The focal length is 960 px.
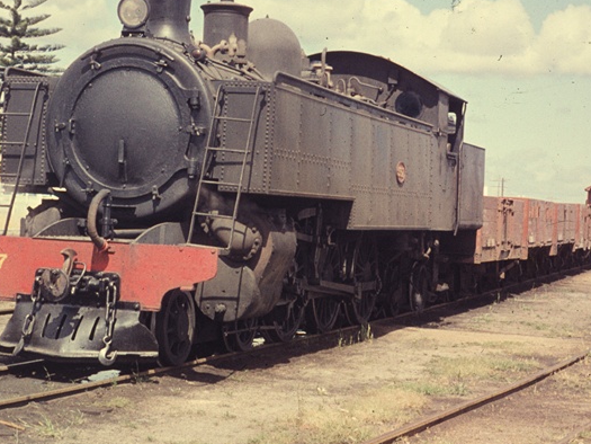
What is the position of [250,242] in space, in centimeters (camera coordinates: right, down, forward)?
(-43, 20, 916)

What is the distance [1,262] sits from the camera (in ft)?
29.2

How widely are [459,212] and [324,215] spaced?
4.90 m

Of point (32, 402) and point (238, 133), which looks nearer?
point (32, 402)

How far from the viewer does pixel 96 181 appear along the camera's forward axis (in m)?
9.34

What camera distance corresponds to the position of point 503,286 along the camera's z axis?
2162cm

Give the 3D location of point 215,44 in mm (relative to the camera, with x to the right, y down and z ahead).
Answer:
(-860, -1908, 10274)

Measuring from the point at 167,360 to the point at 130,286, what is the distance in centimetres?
114

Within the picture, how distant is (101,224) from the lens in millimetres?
9234

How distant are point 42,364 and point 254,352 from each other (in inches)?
89.0

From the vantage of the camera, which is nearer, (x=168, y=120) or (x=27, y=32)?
(x=168, y=120)

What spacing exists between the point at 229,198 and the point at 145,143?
0.96m

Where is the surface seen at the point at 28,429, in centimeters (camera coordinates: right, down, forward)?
(-183, 143, 664)

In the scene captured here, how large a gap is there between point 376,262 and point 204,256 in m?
5.45

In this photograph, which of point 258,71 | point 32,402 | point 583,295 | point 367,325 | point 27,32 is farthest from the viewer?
point 27,32

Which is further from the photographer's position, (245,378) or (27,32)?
(27,32)

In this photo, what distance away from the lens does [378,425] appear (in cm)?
731

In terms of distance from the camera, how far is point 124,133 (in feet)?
30.1

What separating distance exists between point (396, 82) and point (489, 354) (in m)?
4.47

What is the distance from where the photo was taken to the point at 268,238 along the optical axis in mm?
9260

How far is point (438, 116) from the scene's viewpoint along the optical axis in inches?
554

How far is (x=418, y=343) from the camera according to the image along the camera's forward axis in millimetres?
11965

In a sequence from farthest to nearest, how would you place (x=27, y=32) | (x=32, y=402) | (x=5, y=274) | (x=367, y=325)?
(x=27, y=32), (x=367, y=325), (x=5, y=274), (x=32, y=402)
